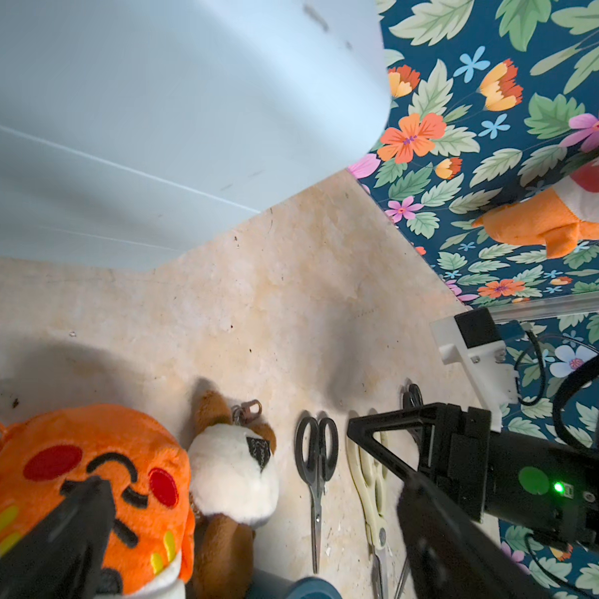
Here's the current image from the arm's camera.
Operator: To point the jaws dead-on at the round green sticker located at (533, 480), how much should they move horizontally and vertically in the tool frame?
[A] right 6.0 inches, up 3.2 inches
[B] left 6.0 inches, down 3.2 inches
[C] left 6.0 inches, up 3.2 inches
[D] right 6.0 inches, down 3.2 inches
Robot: [D] right 6.0 inches, down 3.2 inches
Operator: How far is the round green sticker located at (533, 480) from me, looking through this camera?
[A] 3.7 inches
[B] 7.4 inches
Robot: [B] 7.4 inches
